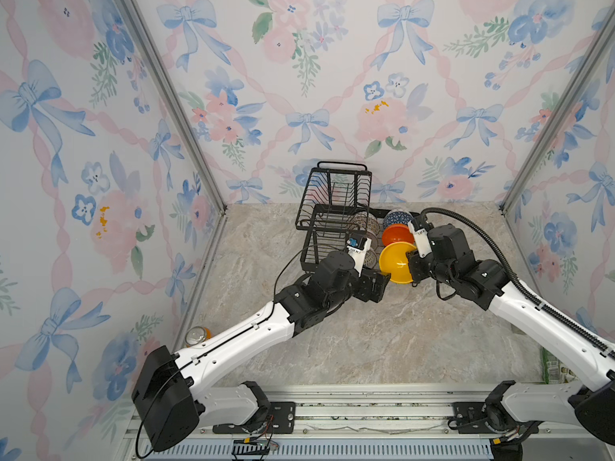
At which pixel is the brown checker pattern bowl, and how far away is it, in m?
(369, 222), 1.113 m
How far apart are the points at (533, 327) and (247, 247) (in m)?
0.916
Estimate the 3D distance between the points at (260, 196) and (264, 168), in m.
0.146
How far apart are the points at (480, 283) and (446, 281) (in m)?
0.090
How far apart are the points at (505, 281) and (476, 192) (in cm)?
79.1
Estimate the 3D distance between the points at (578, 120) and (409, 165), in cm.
51.8
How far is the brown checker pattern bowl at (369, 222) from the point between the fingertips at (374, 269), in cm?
38.3
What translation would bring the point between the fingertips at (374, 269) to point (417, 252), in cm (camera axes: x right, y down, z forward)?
9.4, -4.6, -7.3
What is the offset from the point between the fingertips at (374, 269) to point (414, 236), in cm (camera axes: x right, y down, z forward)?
8.9, -8.4, -6.4
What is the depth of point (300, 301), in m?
0.544
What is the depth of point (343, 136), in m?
1.031
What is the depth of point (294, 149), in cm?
106.7
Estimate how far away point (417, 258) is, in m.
0.684
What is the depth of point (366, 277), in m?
0.648
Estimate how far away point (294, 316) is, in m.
0.518
